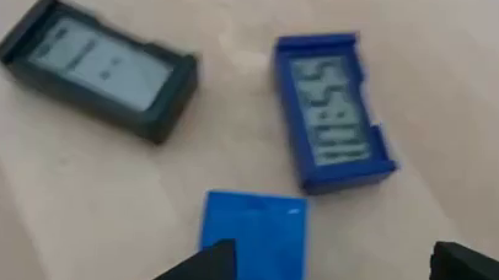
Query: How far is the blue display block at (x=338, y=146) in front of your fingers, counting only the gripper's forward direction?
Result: ~1.7 in
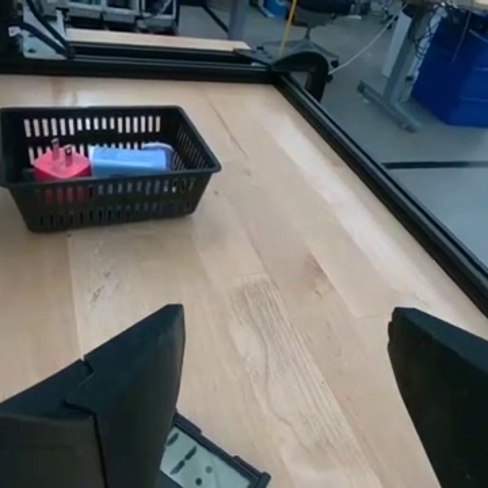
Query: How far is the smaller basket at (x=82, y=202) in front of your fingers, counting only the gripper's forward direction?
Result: ~8.0 in
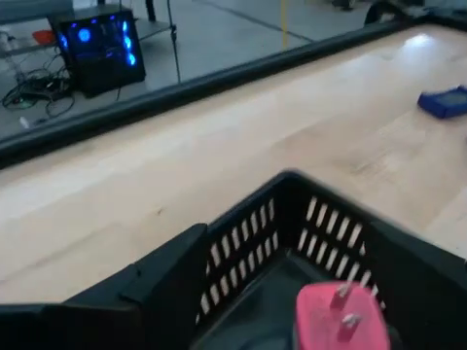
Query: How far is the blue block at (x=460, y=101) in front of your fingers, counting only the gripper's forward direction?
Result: ~9.5 in
